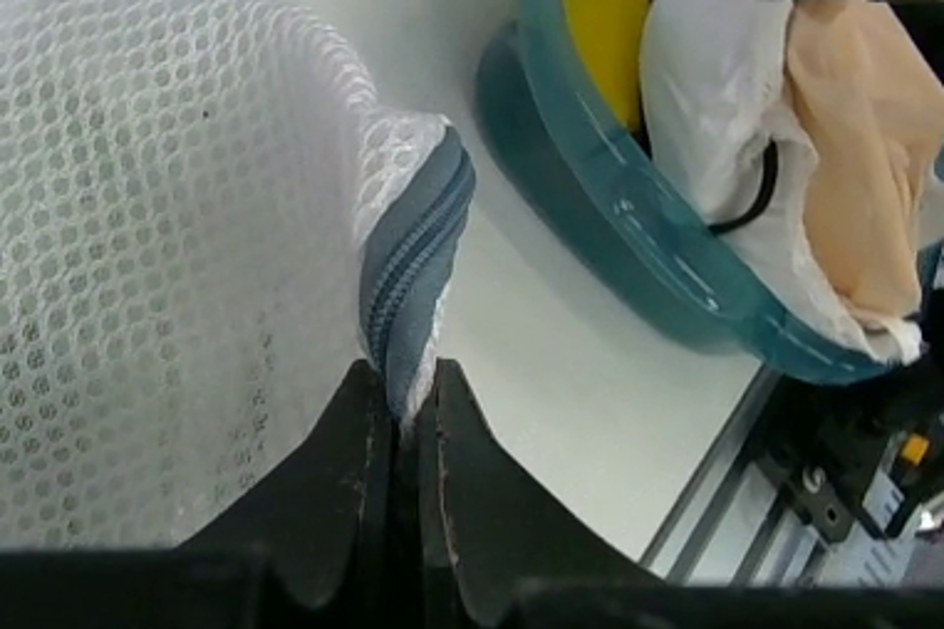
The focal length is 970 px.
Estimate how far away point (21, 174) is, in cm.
16.9
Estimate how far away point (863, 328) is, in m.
0.355
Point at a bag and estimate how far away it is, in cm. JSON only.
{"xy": [75, 266], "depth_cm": 17.1}
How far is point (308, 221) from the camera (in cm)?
16.6
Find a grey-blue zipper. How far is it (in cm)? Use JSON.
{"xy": [412, 246], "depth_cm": 12.8}
